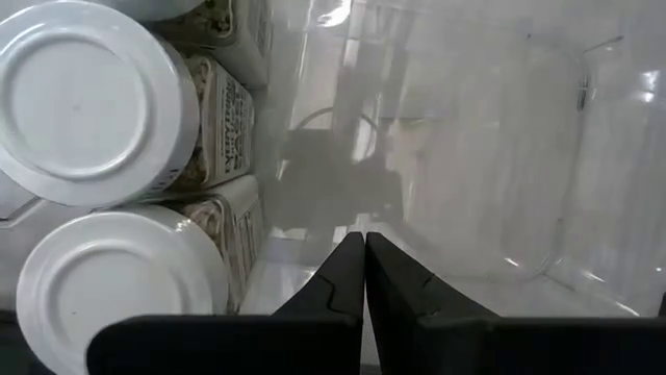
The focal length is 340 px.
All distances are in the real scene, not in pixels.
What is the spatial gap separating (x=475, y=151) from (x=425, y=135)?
0.033 meters

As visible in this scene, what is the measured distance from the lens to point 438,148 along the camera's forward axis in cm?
20.2

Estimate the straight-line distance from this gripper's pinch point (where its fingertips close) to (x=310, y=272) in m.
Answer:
0.101

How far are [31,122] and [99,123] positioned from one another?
0.60 inches

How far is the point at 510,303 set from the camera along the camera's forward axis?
219 millimetres

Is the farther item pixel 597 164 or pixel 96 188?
pixel 597 164

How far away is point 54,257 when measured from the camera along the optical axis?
8.3 centimetres

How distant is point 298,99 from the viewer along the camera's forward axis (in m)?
0.190

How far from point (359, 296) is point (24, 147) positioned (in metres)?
0.085

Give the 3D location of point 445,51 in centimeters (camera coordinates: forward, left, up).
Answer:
(19.5, -6.4, 8.1)

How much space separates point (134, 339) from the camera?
33 mm

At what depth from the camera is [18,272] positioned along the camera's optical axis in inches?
7.39

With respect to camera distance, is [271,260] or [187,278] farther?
[271,260]

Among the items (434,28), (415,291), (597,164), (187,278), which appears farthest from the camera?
(597,164)

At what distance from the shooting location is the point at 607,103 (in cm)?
20.9

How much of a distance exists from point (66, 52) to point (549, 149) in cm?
23.7

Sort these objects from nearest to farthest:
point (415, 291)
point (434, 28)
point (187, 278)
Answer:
point (415, 291) < point (187, 278) < point (434, 28)

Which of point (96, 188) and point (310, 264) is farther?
point (310, 264)

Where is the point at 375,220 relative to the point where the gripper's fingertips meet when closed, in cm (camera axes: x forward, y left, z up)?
(9.4, -1.4, 0.1)

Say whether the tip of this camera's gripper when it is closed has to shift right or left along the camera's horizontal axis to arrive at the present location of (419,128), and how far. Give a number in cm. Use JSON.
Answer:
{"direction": "right", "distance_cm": 4.0}

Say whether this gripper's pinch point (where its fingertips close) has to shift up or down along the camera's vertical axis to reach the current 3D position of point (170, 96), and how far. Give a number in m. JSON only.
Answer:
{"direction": "up", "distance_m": 0.042}

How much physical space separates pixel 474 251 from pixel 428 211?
40 millimetres

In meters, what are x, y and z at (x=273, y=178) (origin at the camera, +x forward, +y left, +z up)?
(0.195, 0.036, 0.007)

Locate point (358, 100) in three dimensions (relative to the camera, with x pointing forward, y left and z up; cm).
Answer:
(19.4, -1.3, 5.2)

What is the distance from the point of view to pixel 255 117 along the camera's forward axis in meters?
0.189

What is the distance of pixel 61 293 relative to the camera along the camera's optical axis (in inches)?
3.32

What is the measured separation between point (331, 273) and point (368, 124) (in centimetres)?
13.6
